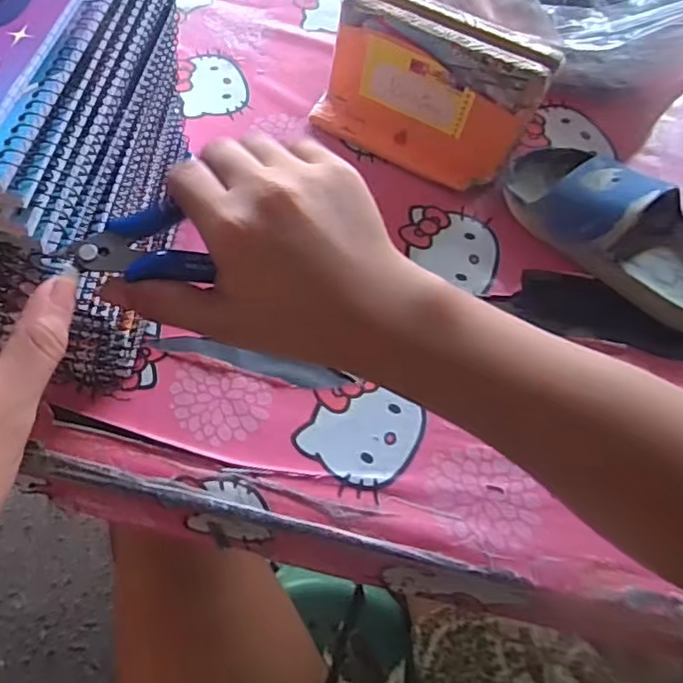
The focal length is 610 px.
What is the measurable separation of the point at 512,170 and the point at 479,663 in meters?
0.380

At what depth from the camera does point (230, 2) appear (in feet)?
1.894

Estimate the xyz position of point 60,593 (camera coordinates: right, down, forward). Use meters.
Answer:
(-0.513, 0.443, 1.118)

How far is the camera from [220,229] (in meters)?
0.233

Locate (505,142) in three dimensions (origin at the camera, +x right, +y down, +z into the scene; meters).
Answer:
(0.128, -0.165, 0.509)

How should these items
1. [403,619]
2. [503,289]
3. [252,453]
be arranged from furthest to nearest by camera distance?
[403,619]
[503,289]
[252,453]

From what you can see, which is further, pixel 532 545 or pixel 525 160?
pixel 525 160

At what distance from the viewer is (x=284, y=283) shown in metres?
0.247

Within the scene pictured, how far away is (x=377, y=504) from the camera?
1.335 feet

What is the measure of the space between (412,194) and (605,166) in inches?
5.48

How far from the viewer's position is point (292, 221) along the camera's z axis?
0.234m

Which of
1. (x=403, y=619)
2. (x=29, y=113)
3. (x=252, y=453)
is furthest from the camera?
(x=403, y=619)

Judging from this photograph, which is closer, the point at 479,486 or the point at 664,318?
the point at 479,486

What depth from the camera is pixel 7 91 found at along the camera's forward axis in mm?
204

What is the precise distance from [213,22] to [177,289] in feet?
1.415

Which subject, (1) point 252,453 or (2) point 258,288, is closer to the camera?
(2) point 258,288

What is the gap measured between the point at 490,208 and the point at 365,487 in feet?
0.802

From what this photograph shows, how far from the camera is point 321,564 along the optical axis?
450mm

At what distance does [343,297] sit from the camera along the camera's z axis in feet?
0.821

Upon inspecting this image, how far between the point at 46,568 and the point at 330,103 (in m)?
1.015

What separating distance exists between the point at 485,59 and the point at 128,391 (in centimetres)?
34.3

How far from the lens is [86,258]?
0.247m

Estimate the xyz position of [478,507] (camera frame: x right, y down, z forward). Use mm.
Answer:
(76, 95, 420)
